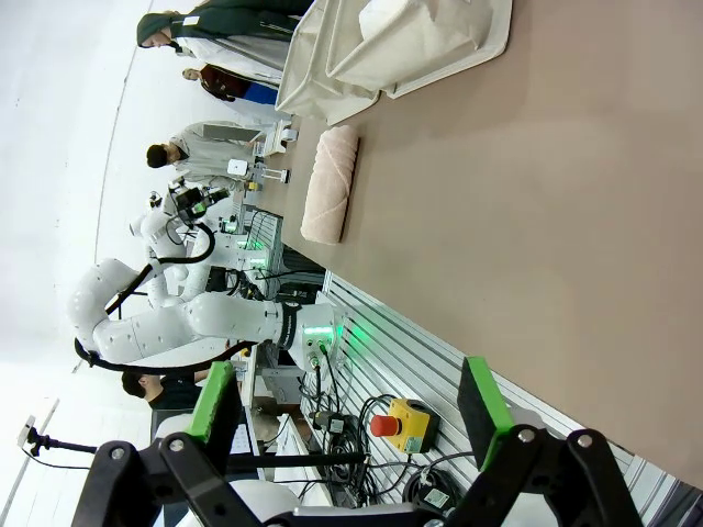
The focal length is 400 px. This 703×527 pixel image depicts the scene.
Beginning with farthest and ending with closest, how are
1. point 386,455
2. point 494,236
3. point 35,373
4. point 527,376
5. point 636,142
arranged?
point 35,373
point 386,455
point 494,236
point 527,376
point 636,142

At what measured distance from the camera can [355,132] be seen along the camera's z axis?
693mm

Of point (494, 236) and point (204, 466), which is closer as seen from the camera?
point (204, 466)

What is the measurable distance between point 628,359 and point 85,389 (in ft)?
17.22

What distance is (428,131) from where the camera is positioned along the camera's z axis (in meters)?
0.50

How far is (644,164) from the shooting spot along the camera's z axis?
22.6 centimetres

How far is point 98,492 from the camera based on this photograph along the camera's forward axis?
0.236 ft

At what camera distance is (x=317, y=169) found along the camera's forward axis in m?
0.70

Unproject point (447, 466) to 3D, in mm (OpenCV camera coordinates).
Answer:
(154, 313, 582)

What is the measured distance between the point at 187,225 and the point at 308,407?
65.5 cm

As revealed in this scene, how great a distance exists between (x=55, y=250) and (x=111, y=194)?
106.5 centimetres

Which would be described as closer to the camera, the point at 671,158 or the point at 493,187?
the point at 671,158

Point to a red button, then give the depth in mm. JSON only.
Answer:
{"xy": [380, 425], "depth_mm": 620}

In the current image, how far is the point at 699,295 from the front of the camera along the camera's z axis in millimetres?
182

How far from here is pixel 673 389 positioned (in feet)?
0.62

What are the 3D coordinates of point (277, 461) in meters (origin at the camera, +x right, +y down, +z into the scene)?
(-0.139, 0.354, 0.683)

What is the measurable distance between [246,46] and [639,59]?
185.2 centimetres

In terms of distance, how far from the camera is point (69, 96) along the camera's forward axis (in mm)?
3839
